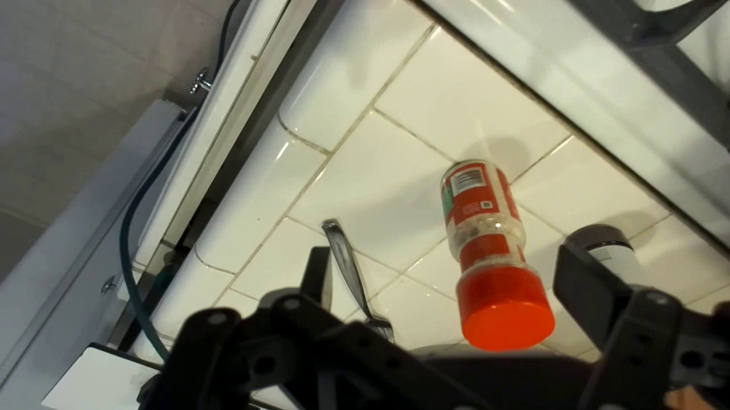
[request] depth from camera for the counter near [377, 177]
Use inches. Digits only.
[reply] 11.7
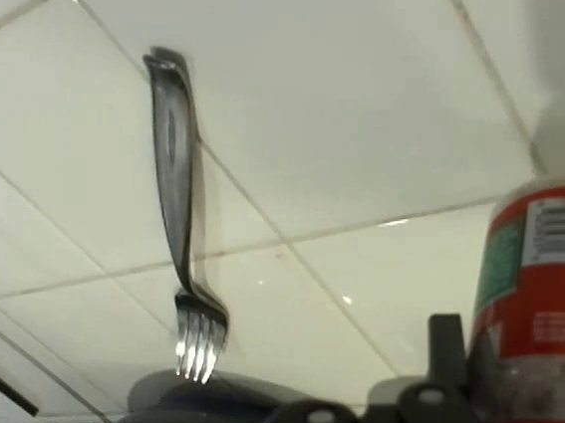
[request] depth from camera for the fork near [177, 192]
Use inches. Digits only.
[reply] 11.7
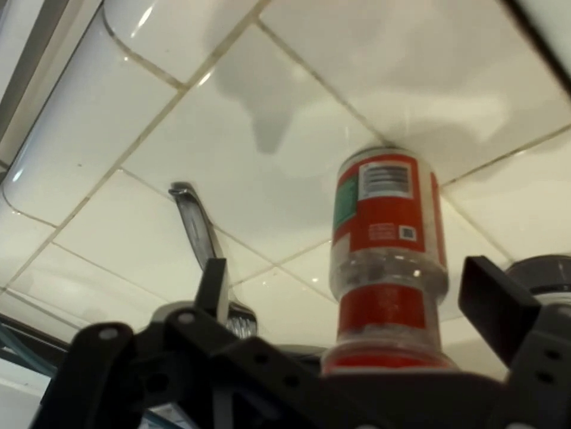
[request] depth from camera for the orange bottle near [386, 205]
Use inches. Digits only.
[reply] 6.7
